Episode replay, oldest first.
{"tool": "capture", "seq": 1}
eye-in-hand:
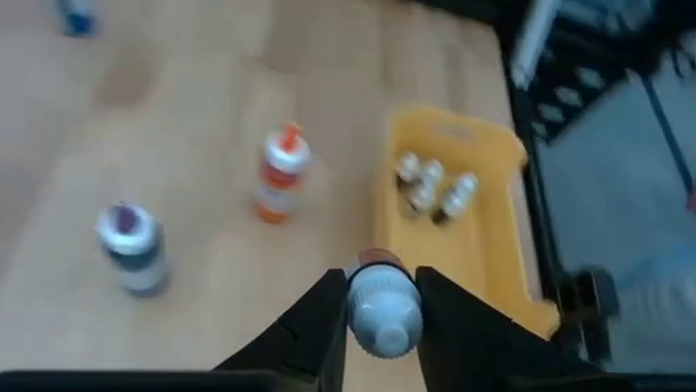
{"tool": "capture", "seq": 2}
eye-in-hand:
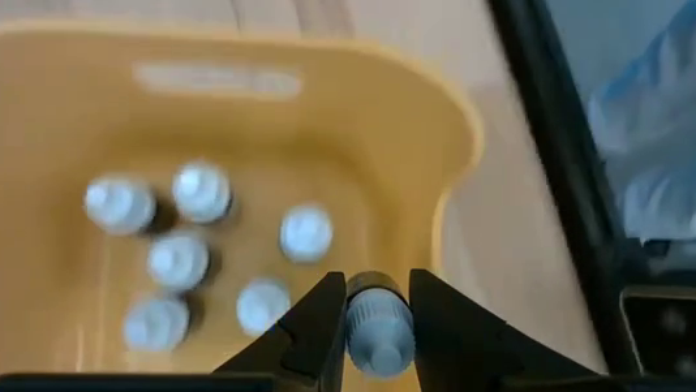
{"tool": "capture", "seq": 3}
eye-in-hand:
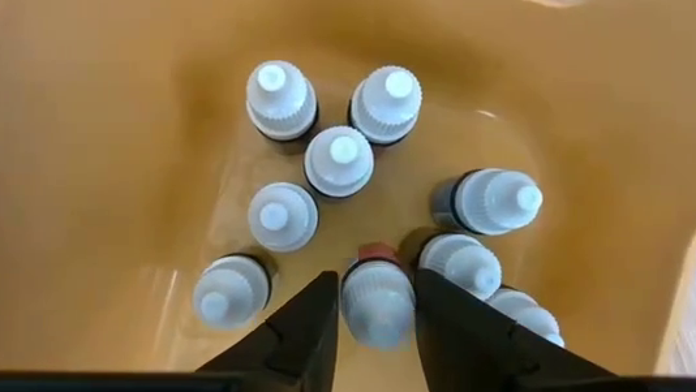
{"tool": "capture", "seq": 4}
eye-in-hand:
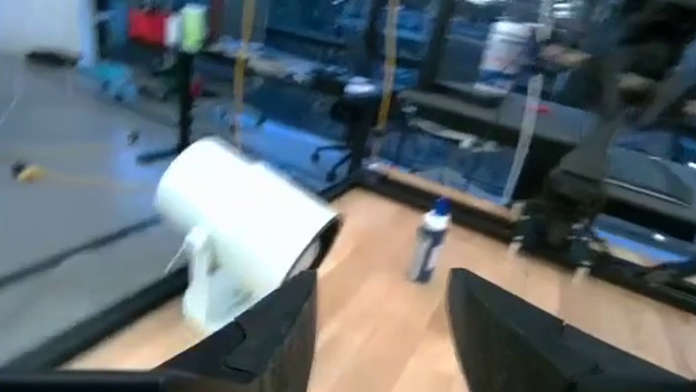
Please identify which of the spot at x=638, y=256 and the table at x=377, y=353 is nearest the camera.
table at x=377, y=353
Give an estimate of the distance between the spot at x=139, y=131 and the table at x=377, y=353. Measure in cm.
323
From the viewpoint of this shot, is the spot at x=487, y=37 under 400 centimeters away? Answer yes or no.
yes
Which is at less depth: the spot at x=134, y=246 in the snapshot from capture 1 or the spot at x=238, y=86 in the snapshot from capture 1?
spot at x=134, y=246 in the snapshot from capture 1
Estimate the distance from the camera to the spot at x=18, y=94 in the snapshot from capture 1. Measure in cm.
37
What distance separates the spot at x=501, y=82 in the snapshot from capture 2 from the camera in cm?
21
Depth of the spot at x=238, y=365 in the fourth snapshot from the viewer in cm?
6
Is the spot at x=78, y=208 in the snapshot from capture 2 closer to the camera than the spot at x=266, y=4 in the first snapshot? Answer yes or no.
yes
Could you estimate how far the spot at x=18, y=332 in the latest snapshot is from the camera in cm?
144
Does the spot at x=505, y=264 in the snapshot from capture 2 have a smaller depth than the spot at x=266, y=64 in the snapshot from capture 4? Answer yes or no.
yes
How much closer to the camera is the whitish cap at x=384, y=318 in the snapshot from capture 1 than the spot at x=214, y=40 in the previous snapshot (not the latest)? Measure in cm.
3
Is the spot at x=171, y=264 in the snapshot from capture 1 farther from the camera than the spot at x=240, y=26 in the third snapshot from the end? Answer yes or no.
yes
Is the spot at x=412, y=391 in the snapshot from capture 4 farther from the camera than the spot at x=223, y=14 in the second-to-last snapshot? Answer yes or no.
yes
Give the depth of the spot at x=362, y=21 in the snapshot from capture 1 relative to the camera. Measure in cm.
57
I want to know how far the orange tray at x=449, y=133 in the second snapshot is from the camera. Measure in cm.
12
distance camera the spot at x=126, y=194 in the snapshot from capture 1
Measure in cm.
35
